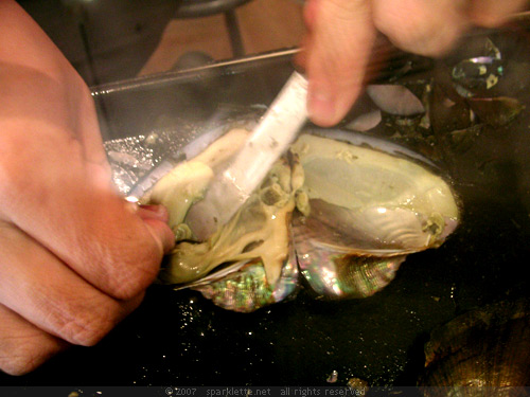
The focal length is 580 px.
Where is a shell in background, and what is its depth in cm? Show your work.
Pixel: (478, 71)
Edge pixels: (458, 92), (498, 50)
Size in pixels = √((498 - 458)² + (92 - 50)²) = 58 px
True size ≈ 3.7 cm
Distance from the camera = focal length × true size / size in pixels = 580 × 3.7 / 58 = 37.0 cm
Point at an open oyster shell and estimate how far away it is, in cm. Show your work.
Pixel: (306, 220)
Edge pixels: (177, 241), (455, 199)
Size in pixels = √((455 - 177)² + (241 - 199)²) = 281 px
True size ≈ 15.9 cm
Distance from the camera = focal length × true size / size in pixels = 580 × 15.9 / 281 = 32.8 cm
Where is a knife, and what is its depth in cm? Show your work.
Pixel: (251, 160)
Edge pixels: (196, 236), (306, 82)
Size in pixels = √((306 - 196)² + (236 - 82)²) = 189 px
True size ≈ 10.5 cm
Distance from the camera = focal length × true size / size in pixels = 580 × 10.5 / 189 = 32.2 cm
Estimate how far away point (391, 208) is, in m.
0.337
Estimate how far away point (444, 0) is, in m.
0.249
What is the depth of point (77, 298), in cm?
24.7
